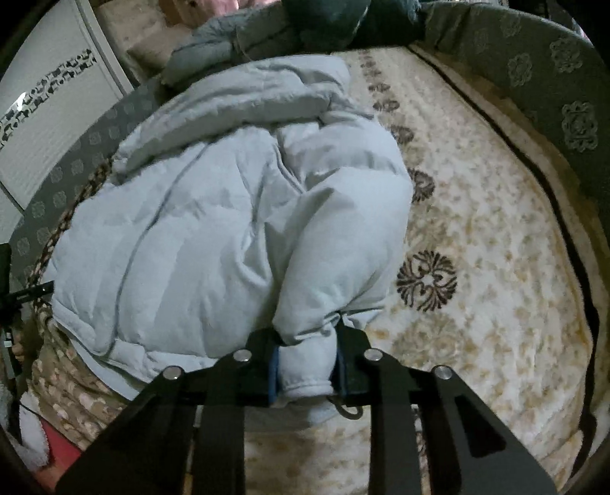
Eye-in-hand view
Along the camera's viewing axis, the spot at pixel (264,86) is 0.26m out.
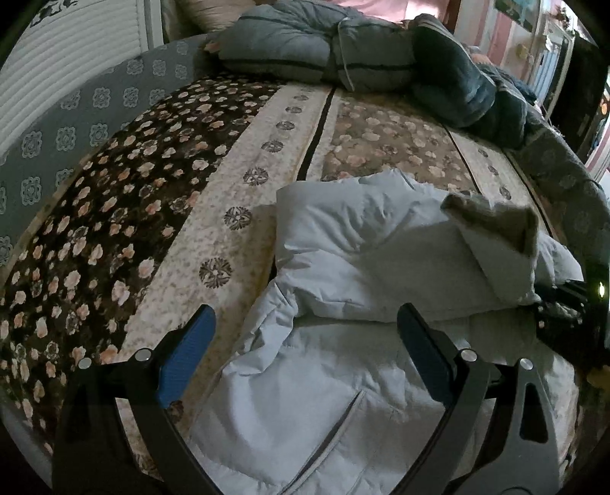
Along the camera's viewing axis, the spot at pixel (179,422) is 0.18m out.
